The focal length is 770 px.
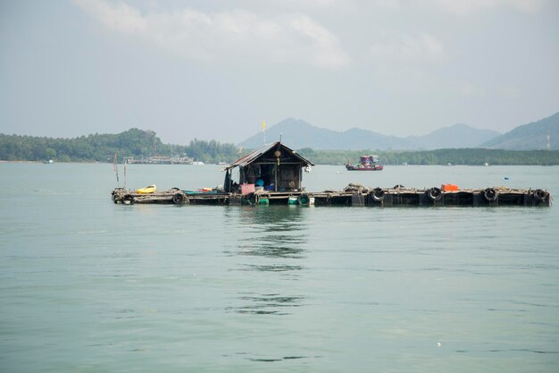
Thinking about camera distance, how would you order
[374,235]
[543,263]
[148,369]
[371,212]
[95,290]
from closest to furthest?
[148,369] < [95,290] < [543,263] < [374,235] < [371,212]

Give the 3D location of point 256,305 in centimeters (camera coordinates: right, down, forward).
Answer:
(-67, 347, 2242)

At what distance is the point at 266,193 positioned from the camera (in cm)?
5694

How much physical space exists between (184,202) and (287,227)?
17400 mm

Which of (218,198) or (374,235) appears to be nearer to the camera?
(374,235)

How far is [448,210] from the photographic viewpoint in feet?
183

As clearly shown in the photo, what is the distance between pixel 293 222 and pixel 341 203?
13047 millimetres

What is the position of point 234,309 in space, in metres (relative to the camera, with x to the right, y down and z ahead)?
(-1.29, 3.51, 21.89)

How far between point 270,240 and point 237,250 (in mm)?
3713

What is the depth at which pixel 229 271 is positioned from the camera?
2831 cm

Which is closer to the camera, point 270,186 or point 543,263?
point 543,263

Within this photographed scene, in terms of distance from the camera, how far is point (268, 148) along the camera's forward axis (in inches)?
2315

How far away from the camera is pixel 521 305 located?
22828 mm

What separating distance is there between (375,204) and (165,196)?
16.2 m

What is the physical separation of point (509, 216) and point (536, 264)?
71.0 ft

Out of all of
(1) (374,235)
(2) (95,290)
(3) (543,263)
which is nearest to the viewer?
(2) (95,290)

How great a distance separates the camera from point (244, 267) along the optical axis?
29109 mm

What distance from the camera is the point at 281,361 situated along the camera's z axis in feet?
56.4

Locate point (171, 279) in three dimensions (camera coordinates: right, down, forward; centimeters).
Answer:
(-378, 324, 2677)

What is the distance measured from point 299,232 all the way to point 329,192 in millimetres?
18234

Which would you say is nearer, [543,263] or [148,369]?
[148,369]

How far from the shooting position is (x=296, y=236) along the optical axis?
39.4 metres

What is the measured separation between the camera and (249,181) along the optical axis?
195 feet
